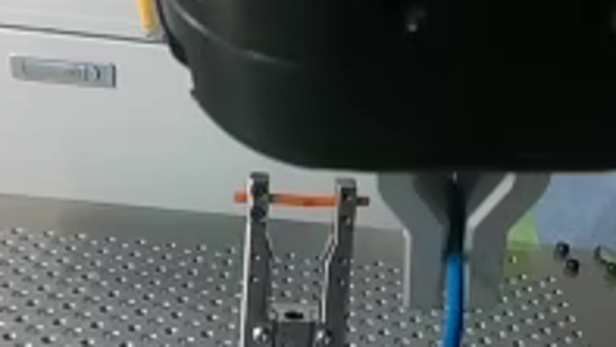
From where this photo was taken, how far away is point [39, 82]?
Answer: Approximately 114.4 cm.
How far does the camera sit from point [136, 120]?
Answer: Approximately 115.0 cm.
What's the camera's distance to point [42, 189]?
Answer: Approximately 117.8 cm.
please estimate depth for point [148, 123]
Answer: Approximately 115.0 cm.
